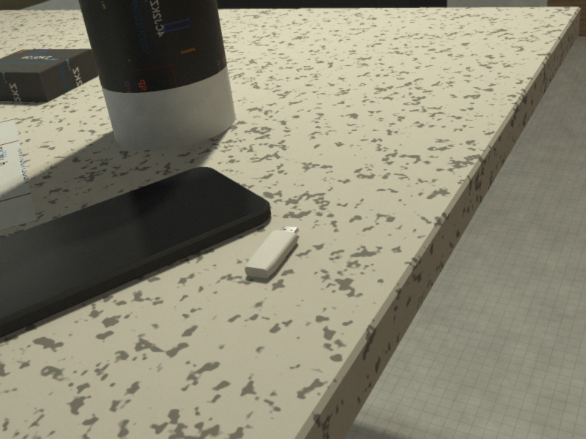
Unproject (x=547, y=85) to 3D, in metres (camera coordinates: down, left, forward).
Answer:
(-0.108, -0.206, 0.539)

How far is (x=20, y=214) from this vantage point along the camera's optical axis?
38.2cm

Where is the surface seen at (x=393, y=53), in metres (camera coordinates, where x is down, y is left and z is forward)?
(-0.144, -0.087, 0.579)

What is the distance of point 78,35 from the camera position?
802 millimetres

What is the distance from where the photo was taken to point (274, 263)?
0.973ft

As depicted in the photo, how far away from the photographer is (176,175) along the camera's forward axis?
384 mm

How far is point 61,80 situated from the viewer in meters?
0.584

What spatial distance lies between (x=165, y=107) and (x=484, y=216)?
4.809 ft

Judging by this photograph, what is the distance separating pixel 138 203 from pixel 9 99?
0.299 meters

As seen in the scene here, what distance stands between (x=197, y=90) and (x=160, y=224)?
0.134m

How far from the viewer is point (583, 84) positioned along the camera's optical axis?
2.540m

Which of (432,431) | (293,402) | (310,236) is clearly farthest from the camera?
(432,431)

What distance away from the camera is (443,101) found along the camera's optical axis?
0.463 m

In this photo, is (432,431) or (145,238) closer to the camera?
(145,238)

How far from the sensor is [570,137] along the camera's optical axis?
2141 mm

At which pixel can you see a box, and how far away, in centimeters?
(44, 73), 56.4 centimeters

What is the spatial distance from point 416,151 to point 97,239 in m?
0.190

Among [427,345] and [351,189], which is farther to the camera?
[427,345]
